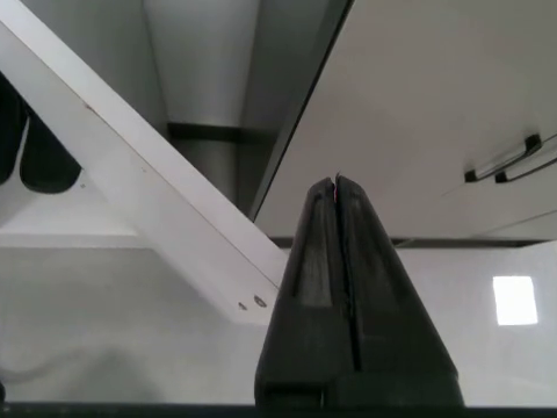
Prompt: Can you tell how far the surface at x=200, y=304 is from the camera? Report lengths in m. Leave out the unit.
Response: 0.762

Prompt: Depth to the surface at x=172, y=397, please. Report lengths in m. Leave out the unit.
Response: 0.726

Prompt: Could you estimate how far the surface at x=196, y=397 is from the camera? Report lengths in m. Leave out the unit.
Response: 0.720

Prompt: How far is the surface at x=78, y=388 from where the picture was taken? Report lengths in m. Leave out the unit.
Response: 0.694

Prompt: Distance, the surface at x=200, y=304 to the surface at x=172, y=397? Report lengths in m. Leave out the unit.
Response: 0.175

